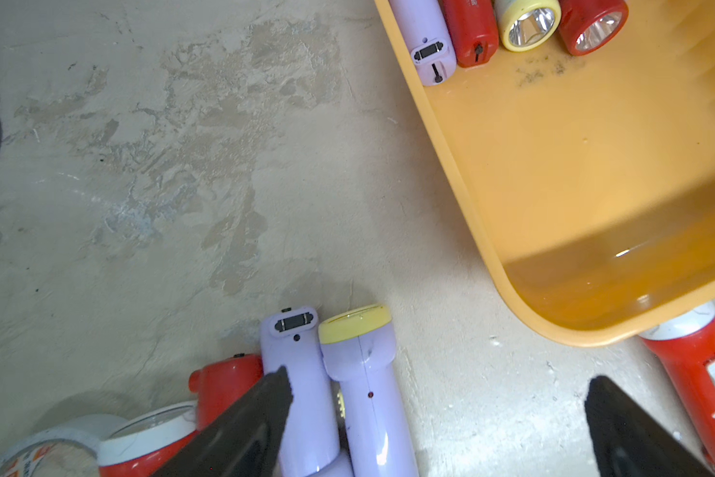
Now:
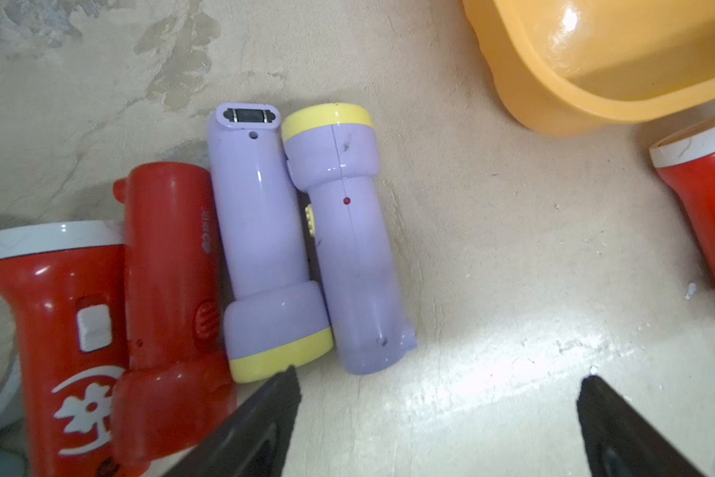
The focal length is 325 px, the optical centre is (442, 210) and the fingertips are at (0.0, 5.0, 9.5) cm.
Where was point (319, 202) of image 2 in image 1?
[349, 394]
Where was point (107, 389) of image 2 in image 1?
out of view
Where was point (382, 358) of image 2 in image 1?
out of view
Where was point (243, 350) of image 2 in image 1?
out of view
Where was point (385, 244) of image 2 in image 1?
[403, 430]
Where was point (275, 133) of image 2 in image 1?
[313, 332]
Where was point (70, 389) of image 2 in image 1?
out of view
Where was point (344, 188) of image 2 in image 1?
[368, 382]
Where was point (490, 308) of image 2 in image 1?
[493, 462]
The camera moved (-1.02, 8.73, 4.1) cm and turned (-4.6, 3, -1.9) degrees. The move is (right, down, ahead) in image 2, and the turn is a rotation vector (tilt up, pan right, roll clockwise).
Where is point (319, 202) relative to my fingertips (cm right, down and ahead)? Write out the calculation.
Match in image 1: (349, 394)
Lens distortion: small, but non-square pixels can throw off triangulation
Depth ≈ 15.3 cm
Right of the camera = (x - centre x) · depth / focal length = (319 - 442) · 15.3 / 325 = -5.8 cm
Down from the camera = (y - centre y) · depth / focal length = (202 - 210) · 15.3 / 325 = -0.4 cm
Offset = (right, down, depth) - fingertips = (-5.8, -0.4, 15.3) - (0.0, 5.0, 9.5) = (-5.8, -5.4, 5.8) cm
If I closed now, would that point be between the fingertips? no
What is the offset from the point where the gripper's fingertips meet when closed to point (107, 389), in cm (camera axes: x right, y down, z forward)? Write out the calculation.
Match in image 1: out of view, so can't triangulate
Depth ≈ 14.4 cm
Right of the camera ≈ -14.9 cm
Down from the camera ≈ 7.5 cm
Offset = (right, down, depth) - fingertips = (-14.9, 7.5, 14.4) - (0.0, 5.0, 9.5) = (-14.9, 2.5, 4.9) cm
If I closed now, would that point be between the fingertips? no
